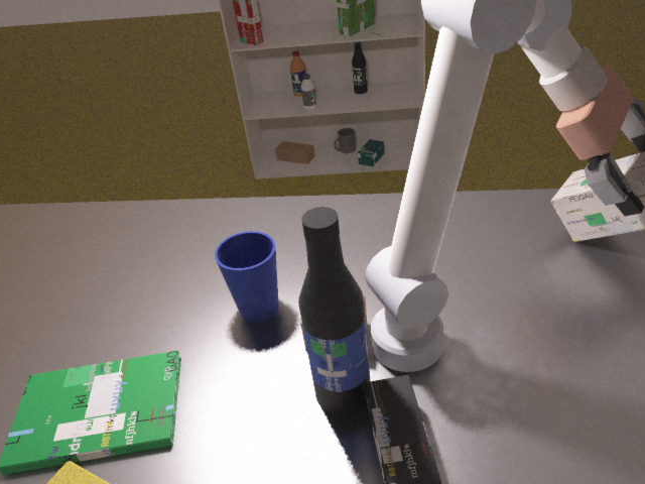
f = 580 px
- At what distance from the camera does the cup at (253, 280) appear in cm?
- ~66.5 centimetres
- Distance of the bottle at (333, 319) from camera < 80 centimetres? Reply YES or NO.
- YES
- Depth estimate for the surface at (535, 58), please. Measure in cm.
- ~62.2 centimetres
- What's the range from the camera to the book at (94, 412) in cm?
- ~61.9 centimetres
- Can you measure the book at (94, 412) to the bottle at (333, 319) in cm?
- ~29.6 centimetres
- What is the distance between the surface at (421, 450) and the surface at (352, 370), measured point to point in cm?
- ~9.6 centimetres
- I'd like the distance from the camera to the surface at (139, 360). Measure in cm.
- ~67.1 centimetres
